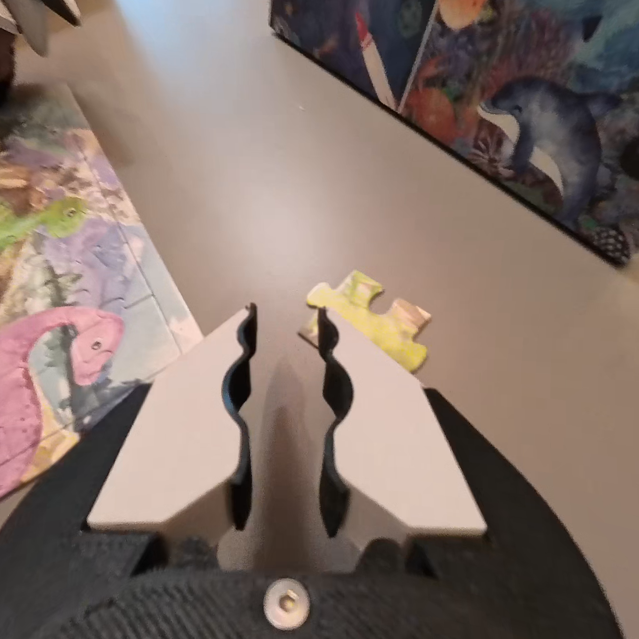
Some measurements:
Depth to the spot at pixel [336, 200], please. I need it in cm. About 22.5cm.
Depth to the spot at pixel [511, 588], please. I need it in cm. About 5.5cm.
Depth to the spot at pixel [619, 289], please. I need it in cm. About 18.5cm.
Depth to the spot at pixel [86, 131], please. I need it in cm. About 27.6cm.
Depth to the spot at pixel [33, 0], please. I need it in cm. About 24.2cm.
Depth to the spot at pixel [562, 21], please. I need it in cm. About 17.5cm.
